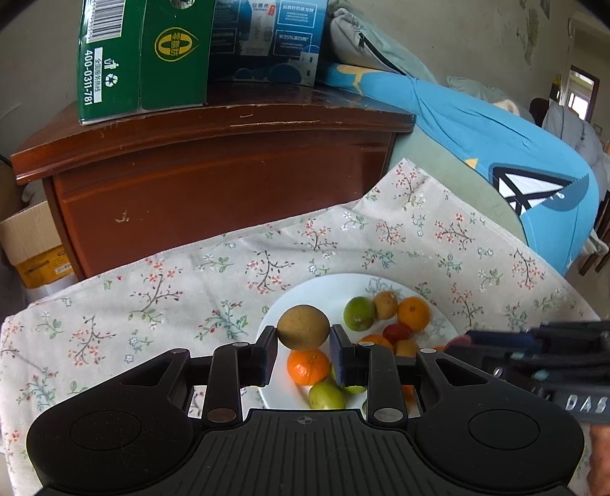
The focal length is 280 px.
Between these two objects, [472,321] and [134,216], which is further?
[472,321]

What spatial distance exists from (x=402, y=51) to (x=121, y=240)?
0.52 meters

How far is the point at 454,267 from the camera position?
361mm

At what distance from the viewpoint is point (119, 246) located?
0.818 ft

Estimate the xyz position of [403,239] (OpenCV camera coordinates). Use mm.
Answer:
(143, -36, 398)

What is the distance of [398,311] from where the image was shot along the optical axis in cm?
26.6

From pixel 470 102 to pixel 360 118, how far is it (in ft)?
0.53

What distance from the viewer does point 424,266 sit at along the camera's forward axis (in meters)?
0.35

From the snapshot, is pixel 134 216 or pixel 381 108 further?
pixel 381 108

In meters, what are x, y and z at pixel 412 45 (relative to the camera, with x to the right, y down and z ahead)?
(0.355, -0.727, 0.692)

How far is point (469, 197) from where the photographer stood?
1.096 ft

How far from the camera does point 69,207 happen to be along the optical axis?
7.51 inches

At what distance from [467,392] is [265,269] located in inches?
10.11

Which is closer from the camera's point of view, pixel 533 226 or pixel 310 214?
pixel 533 226

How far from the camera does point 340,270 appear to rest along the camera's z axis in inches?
12.60

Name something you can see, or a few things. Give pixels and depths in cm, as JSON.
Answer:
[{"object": "red-brown wooden cabinet", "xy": [214, 179], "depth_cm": 27.2}, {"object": "plate", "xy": [332, 284], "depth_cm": 29.2}, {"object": "brown kiwi", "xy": [303, 327], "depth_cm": 14.7}, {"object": "green fruit", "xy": [327, 395], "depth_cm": 18.7}, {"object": "orange", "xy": [308, 366], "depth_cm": 20.0}, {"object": "blue carton", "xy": [267, 42], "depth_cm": 37.8}]

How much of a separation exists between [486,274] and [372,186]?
0.22m

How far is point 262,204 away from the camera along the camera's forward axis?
0.33 metres
